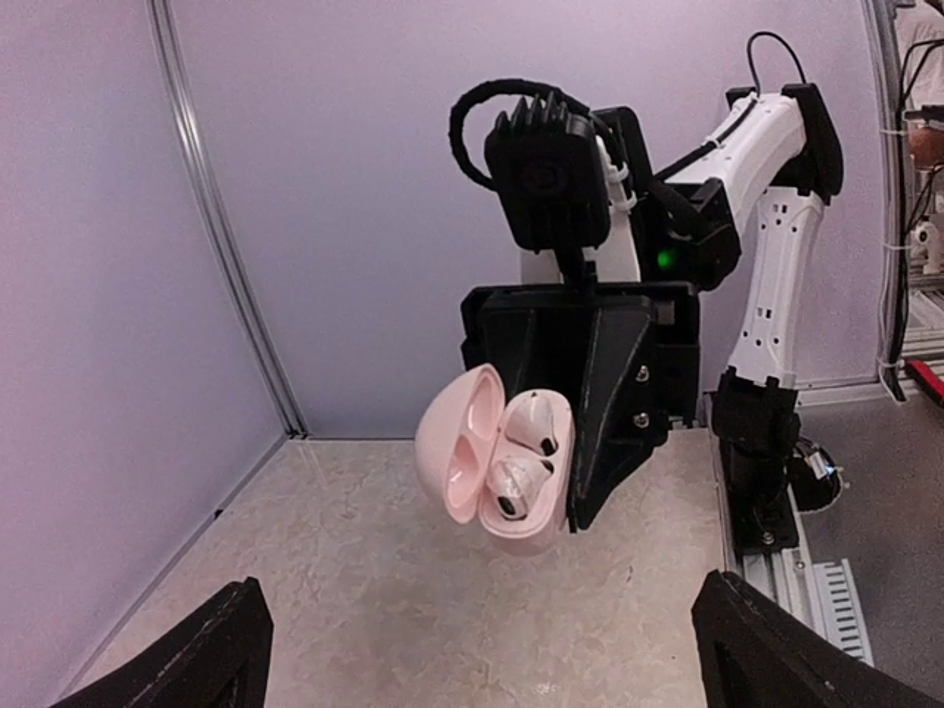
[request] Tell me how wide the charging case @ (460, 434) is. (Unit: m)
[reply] roughly 0.044 m
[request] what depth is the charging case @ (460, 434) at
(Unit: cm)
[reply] roughly 13.6 cm
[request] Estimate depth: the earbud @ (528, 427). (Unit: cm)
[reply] roughly 14.7 cm
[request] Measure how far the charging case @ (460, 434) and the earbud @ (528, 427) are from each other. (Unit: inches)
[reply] roughly 0.9 in
